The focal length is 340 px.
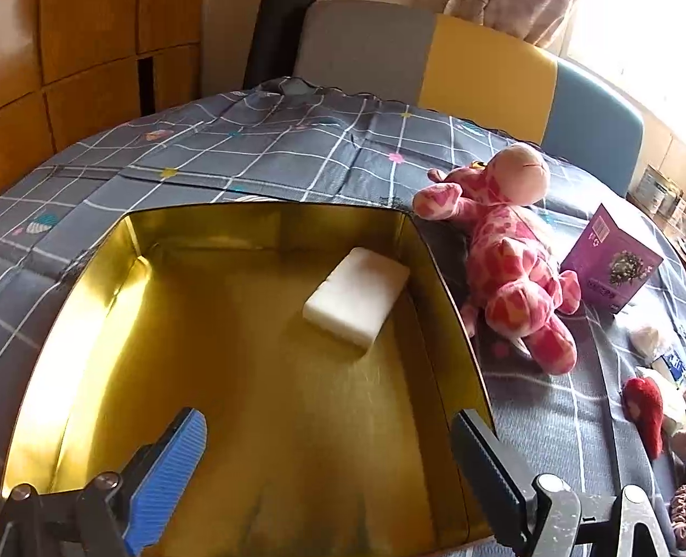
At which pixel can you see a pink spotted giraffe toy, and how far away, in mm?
[516,263], 234 mm

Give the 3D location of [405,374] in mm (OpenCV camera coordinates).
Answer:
(45, 68, 231)

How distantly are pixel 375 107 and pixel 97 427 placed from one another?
0.784m

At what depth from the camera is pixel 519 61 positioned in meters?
0.704

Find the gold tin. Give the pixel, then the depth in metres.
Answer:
(71, 319), 0.183 metres

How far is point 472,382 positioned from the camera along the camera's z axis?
0.181m

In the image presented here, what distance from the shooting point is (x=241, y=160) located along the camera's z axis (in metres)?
0.468

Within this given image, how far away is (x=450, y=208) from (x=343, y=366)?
0.535 ft

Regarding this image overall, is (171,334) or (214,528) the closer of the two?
(214,528)

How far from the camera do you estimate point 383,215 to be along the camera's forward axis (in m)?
0.306

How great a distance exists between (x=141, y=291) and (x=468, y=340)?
26.3cm

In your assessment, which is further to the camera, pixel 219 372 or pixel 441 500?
pixel 219 372

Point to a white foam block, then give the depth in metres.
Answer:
[356, 296], 0.255 metres

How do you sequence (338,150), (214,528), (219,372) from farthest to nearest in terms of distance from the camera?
(338,150) > (219,372) > (214,528)

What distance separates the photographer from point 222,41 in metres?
1.026

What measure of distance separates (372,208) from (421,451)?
20.7 cm

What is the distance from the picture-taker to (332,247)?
31.9cm

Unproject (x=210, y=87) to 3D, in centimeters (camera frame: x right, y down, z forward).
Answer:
(-52.2, -79.9, 114.6)

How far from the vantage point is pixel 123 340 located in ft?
0.719

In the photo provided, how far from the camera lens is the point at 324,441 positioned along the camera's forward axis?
0.617 feet
